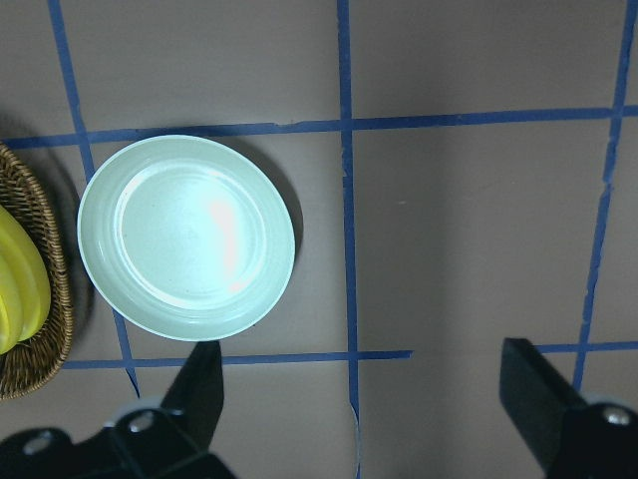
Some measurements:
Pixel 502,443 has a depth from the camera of 0.523 m.
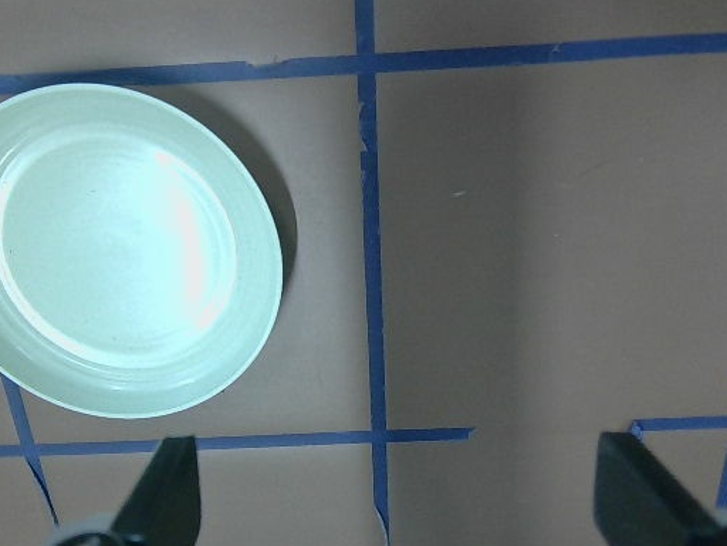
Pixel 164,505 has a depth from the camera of 0.116 m.
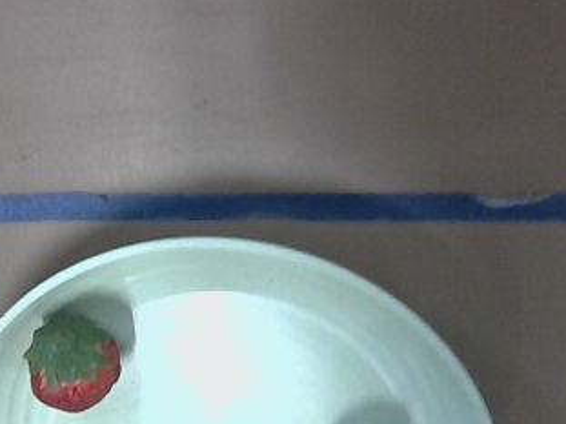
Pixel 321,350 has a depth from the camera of 0.292 m.
